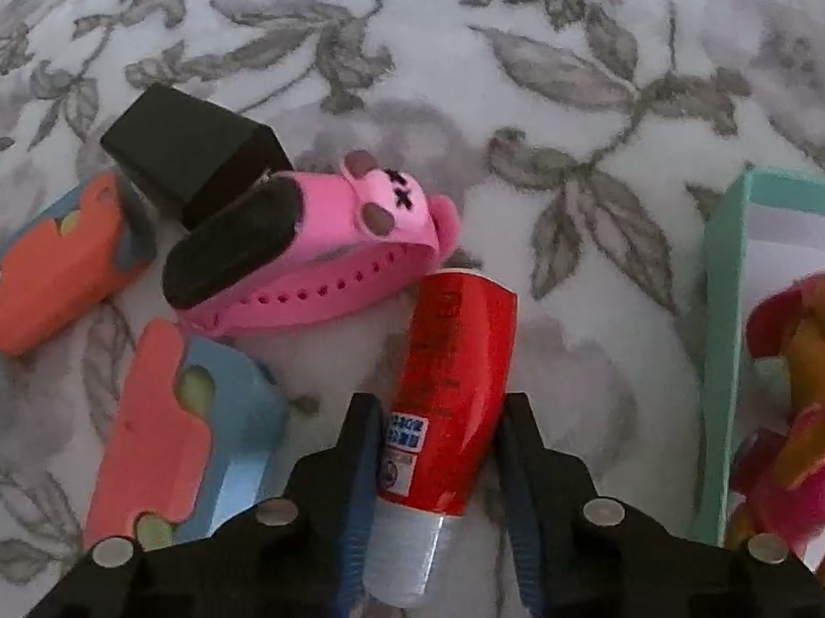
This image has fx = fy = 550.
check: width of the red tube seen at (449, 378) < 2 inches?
yes
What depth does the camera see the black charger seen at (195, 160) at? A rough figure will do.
5 inches
